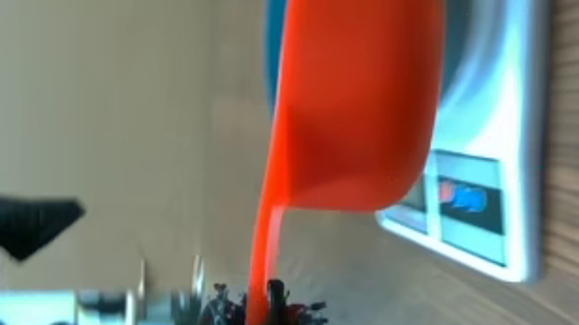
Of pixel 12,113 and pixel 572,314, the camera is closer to pixel 572,314.
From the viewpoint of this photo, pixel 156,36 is 107.3 cm away.
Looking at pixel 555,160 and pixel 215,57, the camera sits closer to pixel 555,160.
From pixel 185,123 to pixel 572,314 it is 90.0 cm.
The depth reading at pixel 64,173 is 105.8 cm.
